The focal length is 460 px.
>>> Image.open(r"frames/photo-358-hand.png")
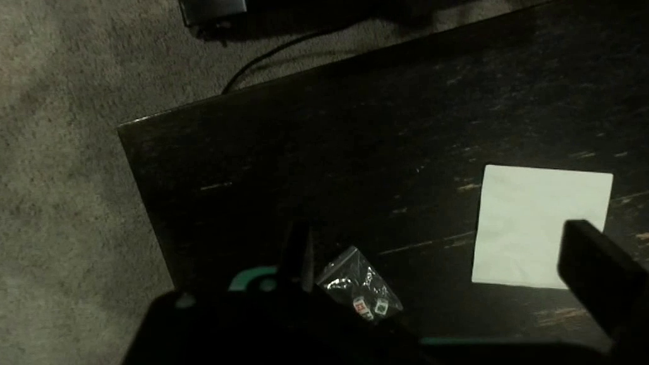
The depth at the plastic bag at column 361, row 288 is 65.8 cm.
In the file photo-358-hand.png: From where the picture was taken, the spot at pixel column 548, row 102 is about 57.1 cm away.
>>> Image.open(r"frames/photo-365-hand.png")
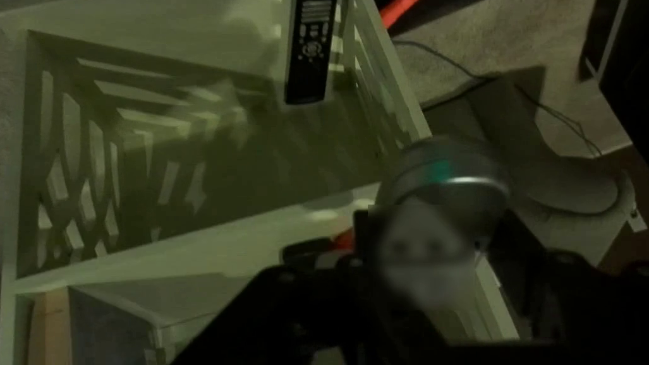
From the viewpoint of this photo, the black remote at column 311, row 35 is 61.7 cm away.
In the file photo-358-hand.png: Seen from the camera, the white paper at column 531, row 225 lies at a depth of 60.2 cm.
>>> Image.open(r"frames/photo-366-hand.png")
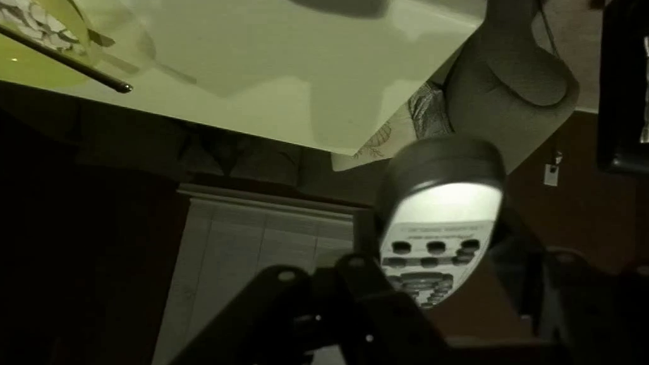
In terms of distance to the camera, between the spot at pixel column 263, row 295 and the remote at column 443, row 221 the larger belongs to the remote at column 443, row 221.
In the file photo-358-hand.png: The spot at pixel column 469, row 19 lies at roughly 95.9 cm from the camera.
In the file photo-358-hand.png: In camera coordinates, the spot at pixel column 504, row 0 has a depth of 93.5 cm.
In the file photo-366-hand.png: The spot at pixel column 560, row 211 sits 240.3 cm from the camera.
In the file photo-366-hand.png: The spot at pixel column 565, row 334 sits 8.9 cm from the camera.
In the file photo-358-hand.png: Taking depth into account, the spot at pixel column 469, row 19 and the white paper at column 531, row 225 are 53.7 cm apart.
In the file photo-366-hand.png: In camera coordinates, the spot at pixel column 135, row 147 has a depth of 203.0 cm.
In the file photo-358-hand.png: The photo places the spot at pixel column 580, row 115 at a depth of 56.6 cm.
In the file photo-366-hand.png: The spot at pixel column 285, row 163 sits 201.6 cm from the camera.
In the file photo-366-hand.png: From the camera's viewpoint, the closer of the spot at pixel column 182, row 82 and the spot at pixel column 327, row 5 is the spot at pixel column 327, row 5.
